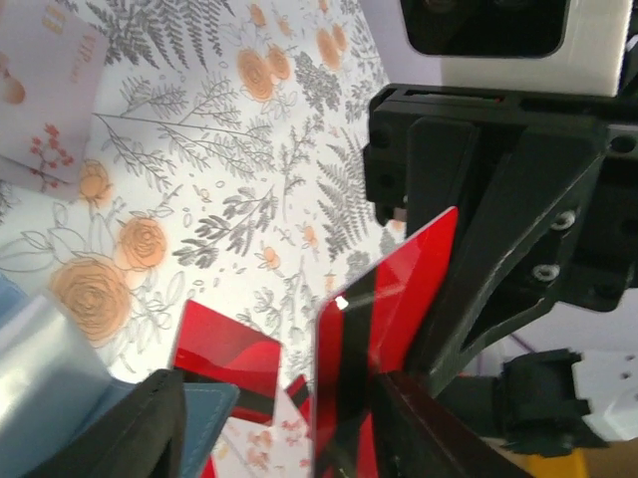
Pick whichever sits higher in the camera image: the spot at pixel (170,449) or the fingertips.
The fingertips are higher in the camera image.

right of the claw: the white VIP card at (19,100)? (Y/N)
N

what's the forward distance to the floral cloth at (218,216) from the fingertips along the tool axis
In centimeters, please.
The floral cloth at (218,216) is 17.8 cm ahead.

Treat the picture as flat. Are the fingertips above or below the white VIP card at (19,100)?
The fingertips appear below the white VIP card at (19,100) in the picture.

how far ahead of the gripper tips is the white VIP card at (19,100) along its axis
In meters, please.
Estimated 0.117 m.

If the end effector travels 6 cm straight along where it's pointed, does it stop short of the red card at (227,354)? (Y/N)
Y

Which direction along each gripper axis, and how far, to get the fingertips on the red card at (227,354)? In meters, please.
In the end effector's own frame, reaching the red card at (227,354) takes a move of 0.029 m to the left, 0.097 m down and 0.128 m forward.

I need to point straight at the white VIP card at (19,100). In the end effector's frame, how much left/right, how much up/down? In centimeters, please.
Move the gripper 11.1 cm to the left and 4.8 cm up.

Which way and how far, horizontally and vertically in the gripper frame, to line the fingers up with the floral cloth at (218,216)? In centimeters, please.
To center the floral cloth at (218,216) on the tool axis, the gripper moves 3.7 cm to the left and 3.0 cm down.

